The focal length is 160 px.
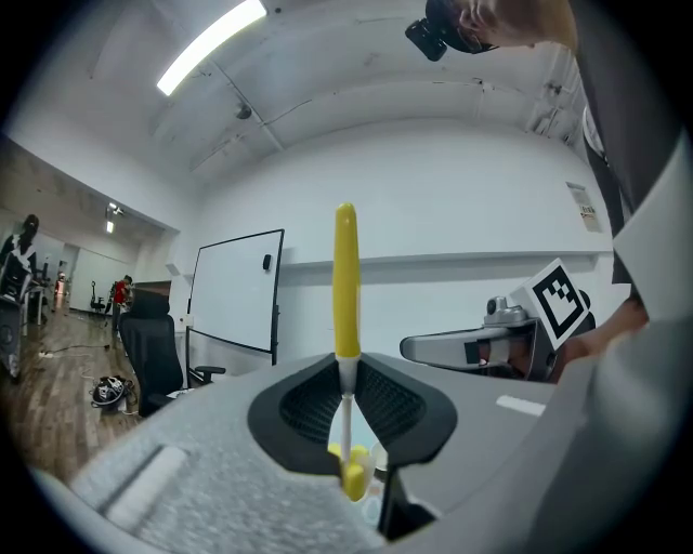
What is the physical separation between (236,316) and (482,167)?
2.494 meters

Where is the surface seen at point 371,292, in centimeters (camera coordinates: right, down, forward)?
(20.0, 16.5, 125.1)

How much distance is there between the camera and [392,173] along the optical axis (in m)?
1.276

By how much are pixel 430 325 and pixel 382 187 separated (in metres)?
1.156

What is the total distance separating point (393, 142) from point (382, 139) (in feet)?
0.437

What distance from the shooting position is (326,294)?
1.340 metres

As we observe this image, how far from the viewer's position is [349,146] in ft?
4.923

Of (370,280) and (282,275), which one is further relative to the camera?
(282,275)

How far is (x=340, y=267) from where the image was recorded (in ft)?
0.288

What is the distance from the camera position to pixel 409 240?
1.098m

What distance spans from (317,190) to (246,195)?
1.060 metres

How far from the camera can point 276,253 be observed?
118.4 centimetres

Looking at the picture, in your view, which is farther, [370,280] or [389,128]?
[389,128]

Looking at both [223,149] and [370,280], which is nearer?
[370,280]

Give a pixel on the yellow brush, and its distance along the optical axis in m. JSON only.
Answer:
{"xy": [344, 282], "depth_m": 0.087}

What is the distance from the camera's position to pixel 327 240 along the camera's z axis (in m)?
1.273

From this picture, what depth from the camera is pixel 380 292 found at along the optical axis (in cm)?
123.5

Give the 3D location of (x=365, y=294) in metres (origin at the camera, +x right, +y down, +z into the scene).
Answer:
(0.151, 0.183, 1.259)
